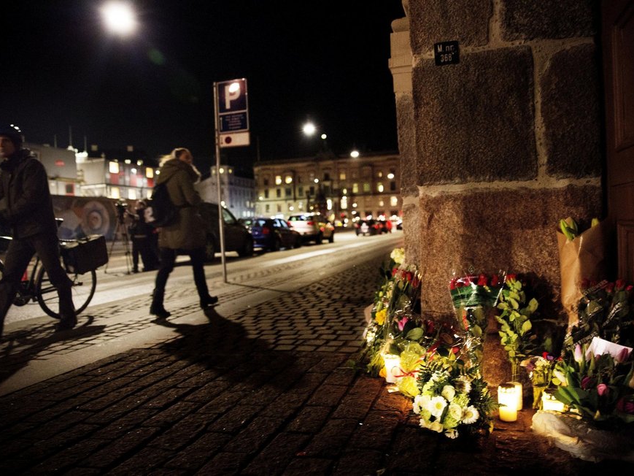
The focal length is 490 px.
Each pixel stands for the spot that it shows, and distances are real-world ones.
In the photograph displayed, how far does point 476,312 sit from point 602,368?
666mm

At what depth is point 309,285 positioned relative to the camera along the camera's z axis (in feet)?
28.6

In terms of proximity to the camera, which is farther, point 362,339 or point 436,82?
point 362,339

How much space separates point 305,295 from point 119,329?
2896 mm

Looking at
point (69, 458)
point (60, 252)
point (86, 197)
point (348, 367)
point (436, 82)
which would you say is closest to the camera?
point (69, 458)

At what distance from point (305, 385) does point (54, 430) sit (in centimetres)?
145

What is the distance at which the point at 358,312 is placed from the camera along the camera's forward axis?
5931mm

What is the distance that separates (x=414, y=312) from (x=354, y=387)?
2.59 feet

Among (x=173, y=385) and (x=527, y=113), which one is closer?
(x=527, y=113)

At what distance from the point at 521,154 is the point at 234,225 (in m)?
15.7

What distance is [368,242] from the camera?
26.8 meters

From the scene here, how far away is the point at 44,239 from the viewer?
17.4 ft

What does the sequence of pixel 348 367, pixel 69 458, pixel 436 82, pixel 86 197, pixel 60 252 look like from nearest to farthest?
pixel 69 458 → pixel 436 82 → pixel 348 367 → pixel 60 252 → pixel 86 197

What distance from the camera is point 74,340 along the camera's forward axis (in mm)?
5007

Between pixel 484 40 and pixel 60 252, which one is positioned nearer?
pixel 484 40

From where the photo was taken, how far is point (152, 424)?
2754mm

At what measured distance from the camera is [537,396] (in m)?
2.63

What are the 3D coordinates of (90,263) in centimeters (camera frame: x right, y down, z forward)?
(-288, 33, 639)

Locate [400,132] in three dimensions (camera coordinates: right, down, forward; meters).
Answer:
(0.82, -1.03, 4.83)

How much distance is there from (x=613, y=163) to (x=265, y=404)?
2.37m

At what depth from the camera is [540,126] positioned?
9.01ft

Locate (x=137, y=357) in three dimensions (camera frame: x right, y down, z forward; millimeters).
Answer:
(-1504, 1001, 4191)

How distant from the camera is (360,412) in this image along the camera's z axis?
2.77m
